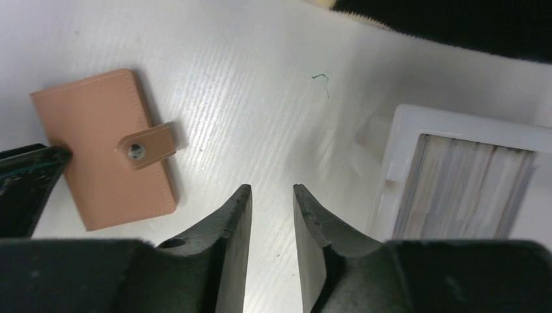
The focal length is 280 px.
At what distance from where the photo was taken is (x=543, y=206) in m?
0.195

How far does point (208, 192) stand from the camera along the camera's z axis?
0.211 meters

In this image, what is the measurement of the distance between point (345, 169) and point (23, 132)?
24.2cm

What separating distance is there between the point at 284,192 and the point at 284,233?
34 mm

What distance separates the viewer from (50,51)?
7.64 inches

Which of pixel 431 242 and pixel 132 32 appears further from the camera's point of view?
pixel 132 32

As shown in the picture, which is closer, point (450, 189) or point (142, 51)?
point (450, 189)

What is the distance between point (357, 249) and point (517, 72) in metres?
0.188

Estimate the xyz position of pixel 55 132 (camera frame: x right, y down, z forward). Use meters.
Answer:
(-0.150, -0.017, 0.191)

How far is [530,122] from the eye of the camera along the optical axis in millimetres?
183

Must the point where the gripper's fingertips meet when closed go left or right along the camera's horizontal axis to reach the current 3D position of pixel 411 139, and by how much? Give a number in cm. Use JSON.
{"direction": "right", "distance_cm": 5.8}

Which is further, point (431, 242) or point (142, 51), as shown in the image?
point (142, 51)

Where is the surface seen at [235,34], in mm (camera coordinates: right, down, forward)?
(-25, -80, 183)

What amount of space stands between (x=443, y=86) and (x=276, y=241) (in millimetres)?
159

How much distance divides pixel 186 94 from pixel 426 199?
0.159 metres

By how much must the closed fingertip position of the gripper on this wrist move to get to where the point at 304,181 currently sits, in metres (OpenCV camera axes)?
(0.024, 0.001, 0.054)

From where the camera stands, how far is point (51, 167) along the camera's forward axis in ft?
0.606

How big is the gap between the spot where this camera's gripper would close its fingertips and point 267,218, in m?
0.070

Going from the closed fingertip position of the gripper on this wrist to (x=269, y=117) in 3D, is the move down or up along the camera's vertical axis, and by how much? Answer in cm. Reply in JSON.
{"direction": "up", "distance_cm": 4.5}

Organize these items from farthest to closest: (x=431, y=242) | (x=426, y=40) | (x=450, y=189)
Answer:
1. (x=426, y=40)
2. (x=450, y=189)
3. (x=431, y=242)

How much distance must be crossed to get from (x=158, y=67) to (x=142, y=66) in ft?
0.036

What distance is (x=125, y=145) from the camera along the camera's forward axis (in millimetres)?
173

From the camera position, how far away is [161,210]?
0.203 metres

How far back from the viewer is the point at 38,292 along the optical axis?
0.100ft

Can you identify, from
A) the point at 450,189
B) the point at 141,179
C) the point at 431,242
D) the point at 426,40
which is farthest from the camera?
the point at 141,179

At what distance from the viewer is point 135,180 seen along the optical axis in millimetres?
196

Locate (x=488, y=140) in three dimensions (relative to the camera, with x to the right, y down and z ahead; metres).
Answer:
(0.087, -0.007, 0.113)
